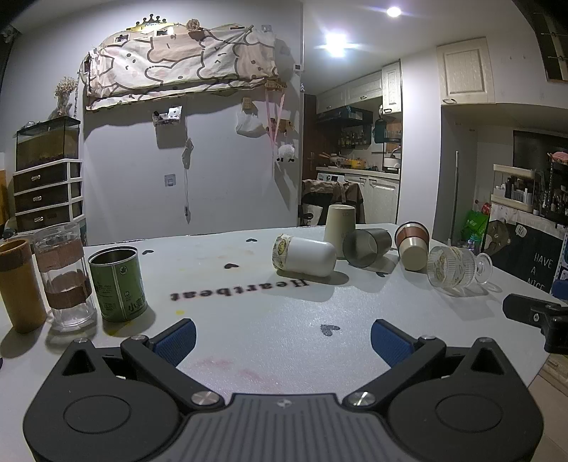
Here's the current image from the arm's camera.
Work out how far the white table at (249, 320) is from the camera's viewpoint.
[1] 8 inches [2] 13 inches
2
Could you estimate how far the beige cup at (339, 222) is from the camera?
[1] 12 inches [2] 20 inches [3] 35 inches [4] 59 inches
2
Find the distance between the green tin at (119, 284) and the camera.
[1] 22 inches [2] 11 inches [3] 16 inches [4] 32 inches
2
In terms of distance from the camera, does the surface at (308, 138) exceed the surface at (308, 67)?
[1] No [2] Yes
2
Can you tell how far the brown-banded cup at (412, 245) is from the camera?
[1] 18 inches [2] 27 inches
1
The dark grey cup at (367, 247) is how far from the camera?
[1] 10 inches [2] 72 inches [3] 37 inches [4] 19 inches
4
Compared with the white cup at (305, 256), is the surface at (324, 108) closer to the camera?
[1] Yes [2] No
2
